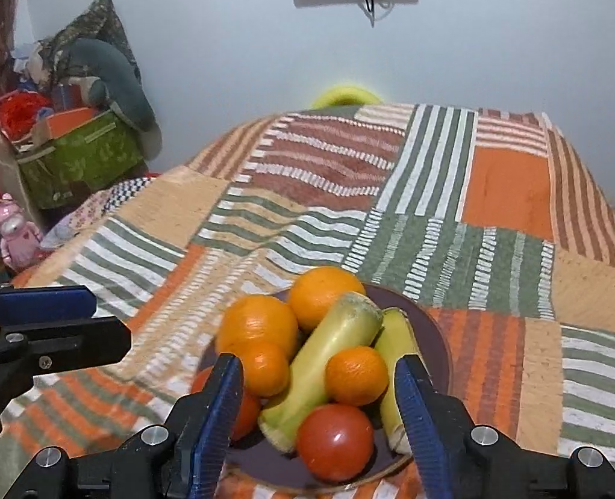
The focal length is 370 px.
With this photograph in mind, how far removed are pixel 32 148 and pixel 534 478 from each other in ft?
5.712

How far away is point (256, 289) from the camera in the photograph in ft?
1.193

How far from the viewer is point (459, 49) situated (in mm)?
1021

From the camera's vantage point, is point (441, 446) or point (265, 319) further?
point (265, 319)

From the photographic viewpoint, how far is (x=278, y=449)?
0.220 m

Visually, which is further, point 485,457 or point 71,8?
point 71,8

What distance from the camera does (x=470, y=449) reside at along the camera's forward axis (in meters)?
0.067

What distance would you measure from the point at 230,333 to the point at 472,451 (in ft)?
0.696

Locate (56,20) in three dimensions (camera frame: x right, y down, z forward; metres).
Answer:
(-1.280, -1.197, 1.307)

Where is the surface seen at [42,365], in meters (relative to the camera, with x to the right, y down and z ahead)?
(-0.091, 0.038, 0.098)

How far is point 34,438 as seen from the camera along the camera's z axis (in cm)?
22.5

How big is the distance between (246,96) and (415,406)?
1445 millimetres

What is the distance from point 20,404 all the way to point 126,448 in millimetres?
304

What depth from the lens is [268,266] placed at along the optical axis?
0.384 metres

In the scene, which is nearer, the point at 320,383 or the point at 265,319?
the point at 320,383

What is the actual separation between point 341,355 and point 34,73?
6.217 ft

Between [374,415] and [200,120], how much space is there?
1.505 metres

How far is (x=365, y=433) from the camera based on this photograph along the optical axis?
18.8 cm

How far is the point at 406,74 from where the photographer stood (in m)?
1.134

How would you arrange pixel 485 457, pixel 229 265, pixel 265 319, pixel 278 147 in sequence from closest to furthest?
pixel 485 457 → pixel 265 319 → pixel 229 265 → pixel 278 147

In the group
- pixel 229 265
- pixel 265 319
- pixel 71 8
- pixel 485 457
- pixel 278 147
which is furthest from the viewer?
pixel 71 8

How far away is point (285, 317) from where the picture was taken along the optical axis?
0.859ft

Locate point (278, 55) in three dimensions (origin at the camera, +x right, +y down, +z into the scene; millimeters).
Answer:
(-108, -708, 1225)
